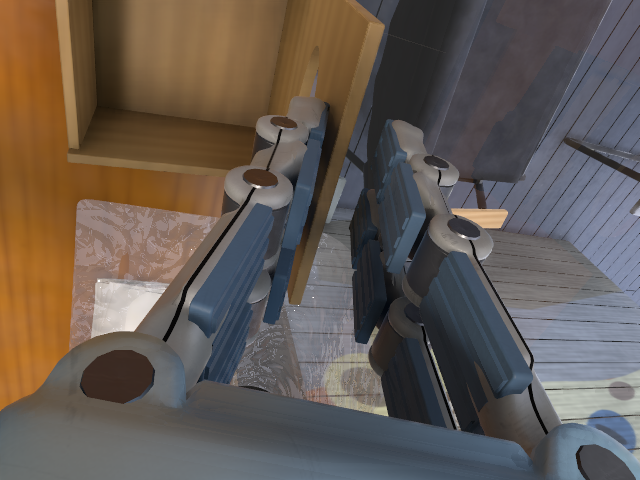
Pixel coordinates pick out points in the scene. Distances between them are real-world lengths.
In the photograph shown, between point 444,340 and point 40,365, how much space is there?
454 mm

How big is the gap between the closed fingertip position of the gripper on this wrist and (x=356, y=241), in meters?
0.02

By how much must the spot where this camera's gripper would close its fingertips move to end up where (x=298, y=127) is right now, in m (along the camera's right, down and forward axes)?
(-0.013, -0.017, -0.025)

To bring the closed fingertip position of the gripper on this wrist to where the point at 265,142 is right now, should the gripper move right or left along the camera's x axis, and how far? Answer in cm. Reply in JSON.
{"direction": "left", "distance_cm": 2.1}

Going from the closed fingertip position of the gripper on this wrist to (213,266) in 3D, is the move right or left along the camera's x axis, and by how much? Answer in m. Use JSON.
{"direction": "left", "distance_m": 0.024}

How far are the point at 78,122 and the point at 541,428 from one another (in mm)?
247

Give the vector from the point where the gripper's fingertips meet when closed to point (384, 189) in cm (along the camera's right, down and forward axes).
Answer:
(1.4, -0.1, -1.1)

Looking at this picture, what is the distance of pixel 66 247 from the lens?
1.142 feet

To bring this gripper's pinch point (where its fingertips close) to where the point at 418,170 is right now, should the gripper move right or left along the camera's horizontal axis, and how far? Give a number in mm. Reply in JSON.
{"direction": "right", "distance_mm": 21}

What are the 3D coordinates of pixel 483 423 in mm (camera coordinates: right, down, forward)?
(27, 31, 73)

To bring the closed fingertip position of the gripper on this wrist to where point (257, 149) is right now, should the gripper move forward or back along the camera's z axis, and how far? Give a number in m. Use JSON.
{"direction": "back", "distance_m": 0.026}

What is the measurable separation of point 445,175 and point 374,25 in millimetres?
45

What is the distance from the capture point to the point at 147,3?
25.7cm

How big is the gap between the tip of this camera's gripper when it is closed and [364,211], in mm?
13

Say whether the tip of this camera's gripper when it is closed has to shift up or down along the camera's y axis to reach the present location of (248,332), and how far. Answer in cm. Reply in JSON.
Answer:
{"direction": "down", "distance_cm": 3.8}

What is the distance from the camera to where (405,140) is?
0.14m

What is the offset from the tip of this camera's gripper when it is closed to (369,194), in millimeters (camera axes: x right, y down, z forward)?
(12, -2, 14)

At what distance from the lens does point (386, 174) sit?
0.441 feet

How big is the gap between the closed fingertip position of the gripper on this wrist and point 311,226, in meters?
0.02

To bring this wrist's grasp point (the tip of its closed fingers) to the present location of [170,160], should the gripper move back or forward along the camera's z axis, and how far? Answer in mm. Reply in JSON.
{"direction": "forward", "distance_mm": 104}
